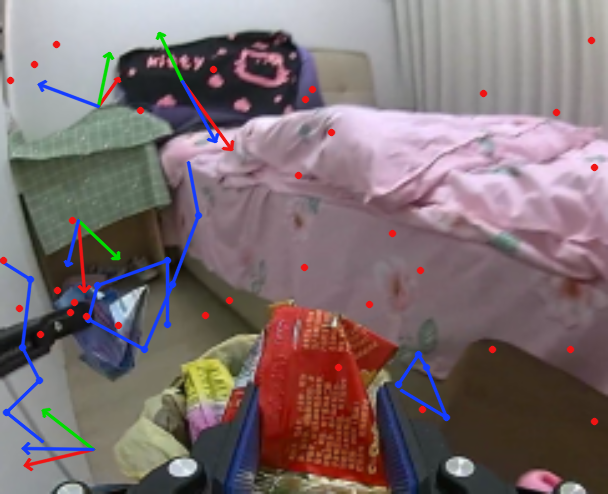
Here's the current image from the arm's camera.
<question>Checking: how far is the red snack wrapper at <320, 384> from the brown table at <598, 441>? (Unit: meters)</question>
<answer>0.34m.</answer>
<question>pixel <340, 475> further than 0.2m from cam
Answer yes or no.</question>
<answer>No.</answer>
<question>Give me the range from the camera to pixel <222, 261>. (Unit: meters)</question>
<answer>1.33m.</answer>
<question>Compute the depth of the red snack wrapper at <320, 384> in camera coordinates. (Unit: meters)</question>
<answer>0.12m.</answer>
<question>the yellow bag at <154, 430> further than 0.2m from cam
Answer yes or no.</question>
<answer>Yes.</answer>
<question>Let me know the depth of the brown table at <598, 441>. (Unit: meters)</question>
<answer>0.25m.</answer>
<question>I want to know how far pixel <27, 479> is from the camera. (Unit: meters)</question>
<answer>0.38m.</answer>
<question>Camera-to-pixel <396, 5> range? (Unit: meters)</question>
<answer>2.43m.</answer>
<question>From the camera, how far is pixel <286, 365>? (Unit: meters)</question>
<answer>0.12m.</answer>
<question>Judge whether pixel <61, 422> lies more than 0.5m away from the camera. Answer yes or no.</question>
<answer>Yes.</answer>
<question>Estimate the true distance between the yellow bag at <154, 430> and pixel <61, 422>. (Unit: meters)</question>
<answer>0.67m.</answer>
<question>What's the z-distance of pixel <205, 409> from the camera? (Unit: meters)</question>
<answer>0.35m.</answer>
